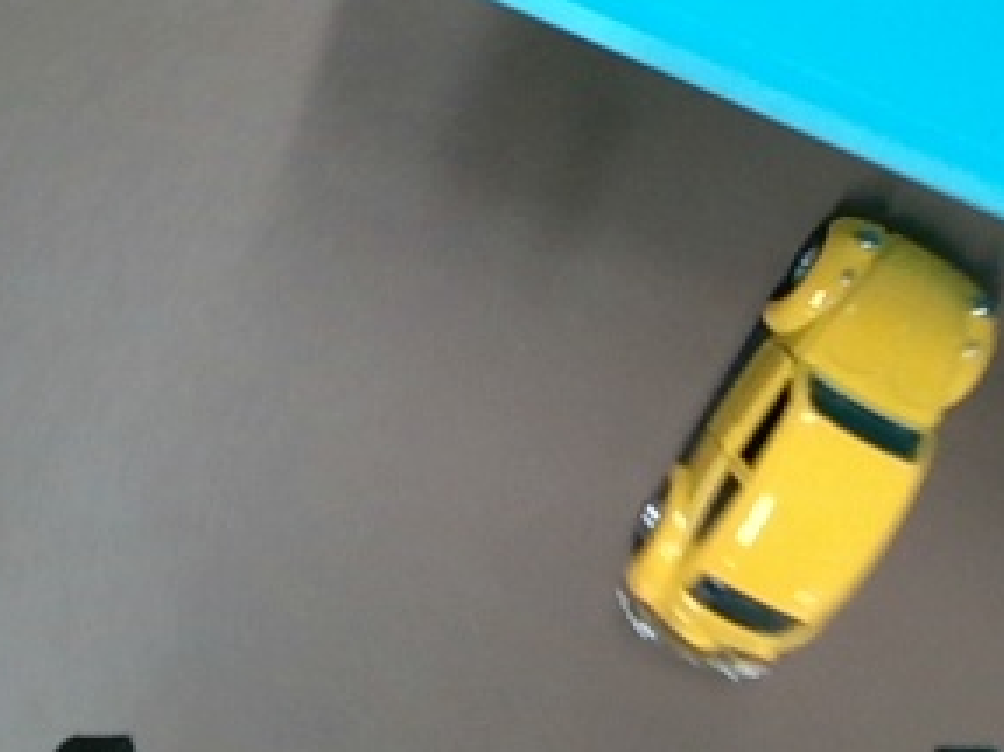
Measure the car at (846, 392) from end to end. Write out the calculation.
True size ≈ 11.2 cm
Edge pixels: (691, 655), (932, 249)
Apparent size = √((932 − 691)² + (655 − 249)²) = 472 px
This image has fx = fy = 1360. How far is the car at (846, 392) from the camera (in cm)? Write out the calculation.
Distance = focal length × true size / apparent size = 1360 × 11.2 / 472 = 32.3 cm
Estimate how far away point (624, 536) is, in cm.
32.9
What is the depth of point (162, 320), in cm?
30.7
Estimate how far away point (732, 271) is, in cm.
31.9
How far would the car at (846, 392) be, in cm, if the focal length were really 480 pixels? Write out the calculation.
Distance = focal length × true size / apparent size = 480 × 11.2 / 472 = 11.4 cm
